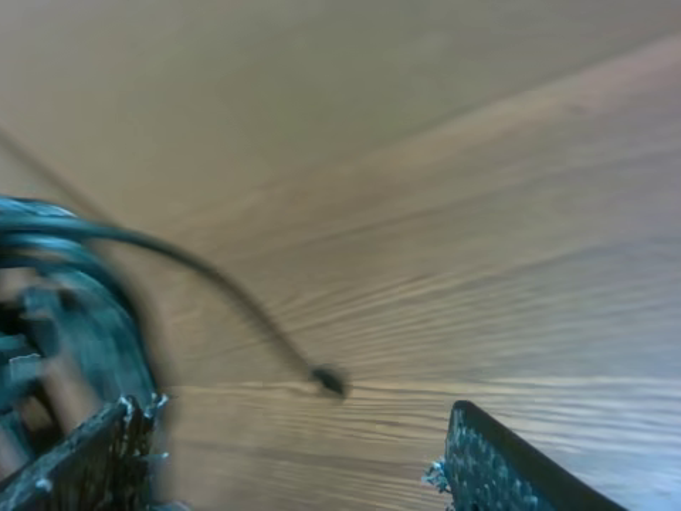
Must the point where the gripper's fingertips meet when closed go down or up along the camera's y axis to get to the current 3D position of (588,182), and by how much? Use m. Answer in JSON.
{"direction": "up", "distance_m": 0.104}

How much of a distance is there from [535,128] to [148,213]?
2.574 feet

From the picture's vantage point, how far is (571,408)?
1.153ft

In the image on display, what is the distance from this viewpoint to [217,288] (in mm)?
714

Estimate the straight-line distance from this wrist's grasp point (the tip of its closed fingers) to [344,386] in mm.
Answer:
391

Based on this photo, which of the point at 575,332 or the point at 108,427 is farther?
the point at 575,332

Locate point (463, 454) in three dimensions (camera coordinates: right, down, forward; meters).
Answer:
(0.023, 0.037, 0.088)

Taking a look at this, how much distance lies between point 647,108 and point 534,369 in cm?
28.6

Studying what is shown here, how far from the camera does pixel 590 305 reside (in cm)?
38.7

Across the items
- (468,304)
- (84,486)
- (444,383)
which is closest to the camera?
(84,486)

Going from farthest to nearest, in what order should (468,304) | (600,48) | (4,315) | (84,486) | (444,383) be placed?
(600,48) > (468,304) > (444,383) > (4,315) > (84,486)

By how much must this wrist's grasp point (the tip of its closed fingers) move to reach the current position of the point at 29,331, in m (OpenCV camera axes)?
(-0.110, -0.006, 0.070)

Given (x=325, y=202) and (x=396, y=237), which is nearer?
(x=396, y=237)

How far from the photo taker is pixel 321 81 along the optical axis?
2.047ft

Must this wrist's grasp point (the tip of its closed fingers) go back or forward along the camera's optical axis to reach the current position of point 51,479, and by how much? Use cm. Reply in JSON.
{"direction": "back", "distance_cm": 3.6}

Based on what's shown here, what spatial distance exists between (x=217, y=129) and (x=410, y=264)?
0.410 metres

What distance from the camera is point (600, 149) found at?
1.540ft

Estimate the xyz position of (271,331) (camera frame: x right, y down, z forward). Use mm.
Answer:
(-88, 96, 583)

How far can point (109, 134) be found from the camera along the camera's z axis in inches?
31.33

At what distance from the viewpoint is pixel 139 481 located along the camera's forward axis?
0.269ft

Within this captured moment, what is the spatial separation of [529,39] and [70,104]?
0.716 meters

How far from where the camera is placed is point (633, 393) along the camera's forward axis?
13.21 inches

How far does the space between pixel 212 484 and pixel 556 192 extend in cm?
47.0

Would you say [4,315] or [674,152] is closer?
[4,315]

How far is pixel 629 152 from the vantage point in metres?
0.450

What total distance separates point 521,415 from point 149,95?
0.669 metres

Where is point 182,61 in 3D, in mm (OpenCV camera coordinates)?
(-226, -276, 638)
